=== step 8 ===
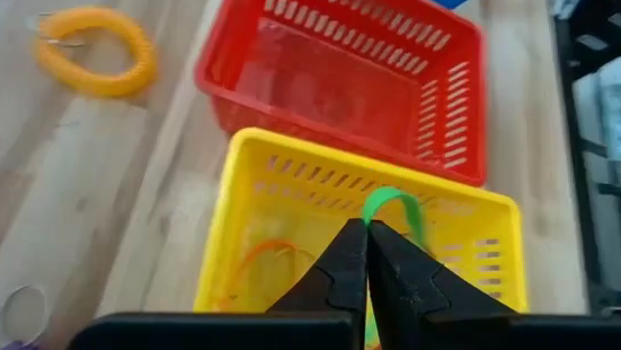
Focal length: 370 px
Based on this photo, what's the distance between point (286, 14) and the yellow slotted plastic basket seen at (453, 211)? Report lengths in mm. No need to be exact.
About 162 mm
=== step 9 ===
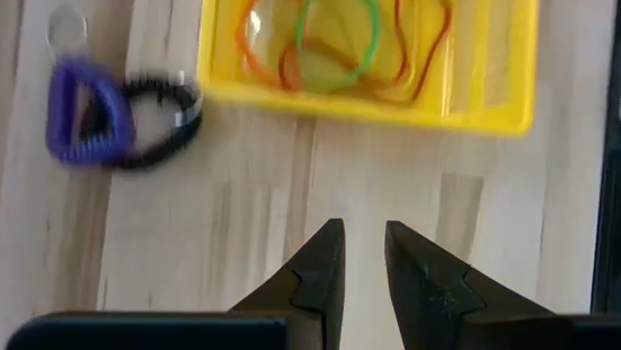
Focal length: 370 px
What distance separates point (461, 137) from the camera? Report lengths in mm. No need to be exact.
About 226 mm
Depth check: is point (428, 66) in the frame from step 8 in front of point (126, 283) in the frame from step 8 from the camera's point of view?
No
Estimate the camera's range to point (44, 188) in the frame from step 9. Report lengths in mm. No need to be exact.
About 174 mm
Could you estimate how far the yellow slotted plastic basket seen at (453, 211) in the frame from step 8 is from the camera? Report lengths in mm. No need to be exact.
About 199 mm
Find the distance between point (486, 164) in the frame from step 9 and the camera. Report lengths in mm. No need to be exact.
About 230 mm
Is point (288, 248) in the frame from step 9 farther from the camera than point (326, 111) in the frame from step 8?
No
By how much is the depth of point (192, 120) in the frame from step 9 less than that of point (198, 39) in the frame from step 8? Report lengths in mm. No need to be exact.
43 mm
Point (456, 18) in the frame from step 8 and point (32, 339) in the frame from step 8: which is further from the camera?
Point (456, 18) in the frame from step 8
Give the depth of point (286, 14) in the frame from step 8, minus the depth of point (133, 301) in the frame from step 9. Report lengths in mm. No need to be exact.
57 mm
